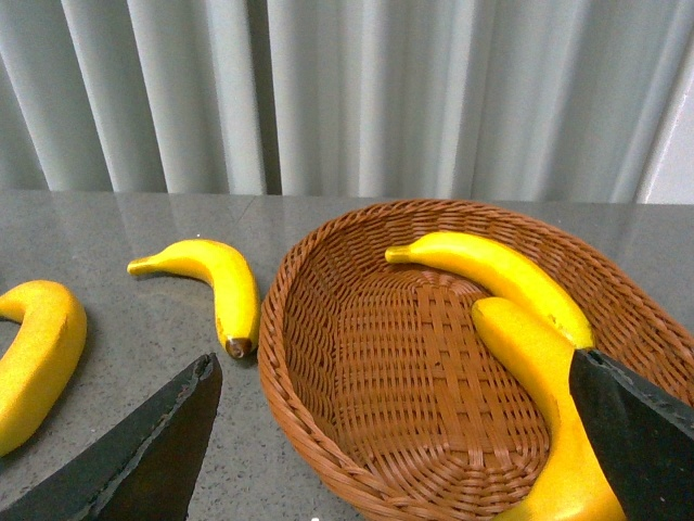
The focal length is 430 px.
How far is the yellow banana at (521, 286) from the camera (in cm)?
36.9
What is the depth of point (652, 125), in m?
0.575
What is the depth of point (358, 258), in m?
0.409
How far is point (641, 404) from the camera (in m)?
0.078
